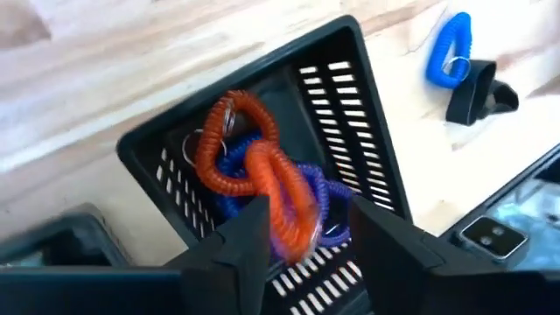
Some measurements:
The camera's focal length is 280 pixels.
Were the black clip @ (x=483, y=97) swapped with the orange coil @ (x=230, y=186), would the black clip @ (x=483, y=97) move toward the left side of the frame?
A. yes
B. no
A.
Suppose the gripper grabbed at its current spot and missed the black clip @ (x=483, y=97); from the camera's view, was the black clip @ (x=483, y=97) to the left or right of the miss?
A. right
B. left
A.
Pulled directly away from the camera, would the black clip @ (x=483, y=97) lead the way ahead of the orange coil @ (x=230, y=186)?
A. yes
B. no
A.
